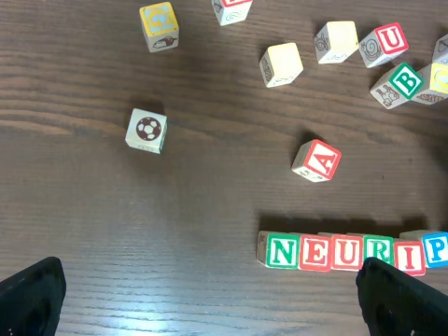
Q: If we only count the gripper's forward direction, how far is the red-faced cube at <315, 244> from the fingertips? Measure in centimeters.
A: 14.0 cm
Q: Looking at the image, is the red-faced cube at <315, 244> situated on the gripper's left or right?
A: right
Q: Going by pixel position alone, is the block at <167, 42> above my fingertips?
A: yes
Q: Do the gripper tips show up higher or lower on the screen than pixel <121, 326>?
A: higher
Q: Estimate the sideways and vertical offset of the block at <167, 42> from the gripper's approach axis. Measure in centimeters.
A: 4.0 cm left / 5.3 cm up
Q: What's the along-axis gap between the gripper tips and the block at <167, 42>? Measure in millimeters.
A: 249 mm
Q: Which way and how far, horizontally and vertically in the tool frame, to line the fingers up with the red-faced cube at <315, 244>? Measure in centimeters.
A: 9.4 cm right / 10.5 cm down
